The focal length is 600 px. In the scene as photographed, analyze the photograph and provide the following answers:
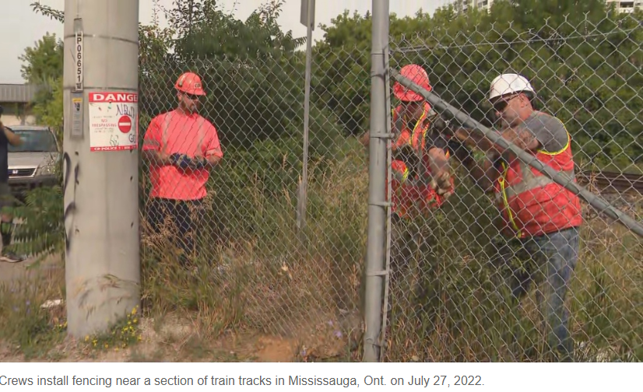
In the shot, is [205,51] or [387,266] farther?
[205,51]

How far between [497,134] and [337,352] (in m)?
1.64

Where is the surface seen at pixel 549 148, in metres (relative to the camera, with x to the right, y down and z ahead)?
(1.17, -0.25, 3.07)

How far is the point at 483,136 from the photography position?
3070 millimetres

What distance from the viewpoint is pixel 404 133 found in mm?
3604

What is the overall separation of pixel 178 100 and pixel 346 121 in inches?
57.6

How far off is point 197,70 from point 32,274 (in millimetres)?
2053

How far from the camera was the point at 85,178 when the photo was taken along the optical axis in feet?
12.9

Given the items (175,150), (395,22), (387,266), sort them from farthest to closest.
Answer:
1. (395,22)
2. (175,150)
3. (387,266)

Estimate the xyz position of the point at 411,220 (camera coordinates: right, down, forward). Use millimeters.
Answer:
(527, 144, 3504)

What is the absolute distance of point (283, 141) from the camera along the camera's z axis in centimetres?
559

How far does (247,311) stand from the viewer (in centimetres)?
412

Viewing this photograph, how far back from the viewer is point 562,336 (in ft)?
10.3

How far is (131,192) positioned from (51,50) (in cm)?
386

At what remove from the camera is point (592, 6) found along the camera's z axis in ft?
26.0

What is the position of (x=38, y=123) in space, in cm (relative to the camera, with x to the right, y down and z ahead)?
(-261, -67, 550)

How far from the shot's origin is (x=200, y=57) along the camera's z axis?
19.1 feet

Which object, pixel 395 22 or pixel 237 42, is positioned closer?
pixel 237 42

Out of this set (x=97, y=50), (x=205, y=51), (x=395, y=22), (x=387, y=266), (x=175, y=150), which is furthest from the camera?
(x=395, y=22)

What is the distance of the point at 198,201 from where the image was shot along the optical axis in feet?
15.6

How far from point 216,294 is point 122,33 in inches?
73.8

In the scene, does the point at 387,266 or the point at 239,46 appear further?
the point at 239,46

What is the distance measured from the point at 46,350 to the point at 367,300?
216 centimetres
